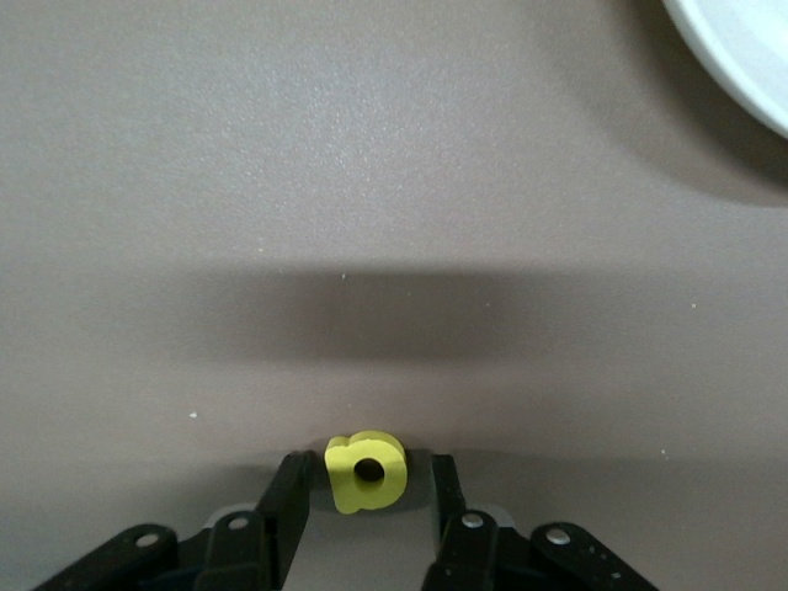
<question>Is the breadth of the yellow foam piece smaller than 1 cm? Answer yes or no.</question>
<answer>no</answer>
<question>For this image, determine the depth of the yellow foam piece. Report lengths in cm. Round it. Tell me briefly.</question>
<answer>15 cm, roughly.</answer>
